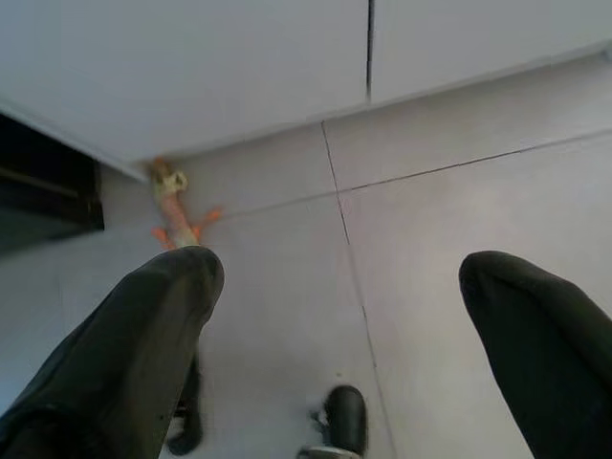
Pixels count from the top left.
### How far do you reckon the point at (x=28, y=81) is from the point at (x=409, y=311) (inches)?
23.5 in

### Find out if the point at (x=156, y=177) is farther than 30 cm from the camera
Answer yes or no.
Yes

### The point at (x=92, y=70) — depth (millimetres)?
394 mm

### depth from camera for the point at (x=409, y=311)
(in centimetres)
64.5 cm

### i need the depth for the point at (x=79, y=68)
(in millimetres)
389 mm

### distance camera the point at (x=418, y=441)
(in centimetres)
60.9 cm

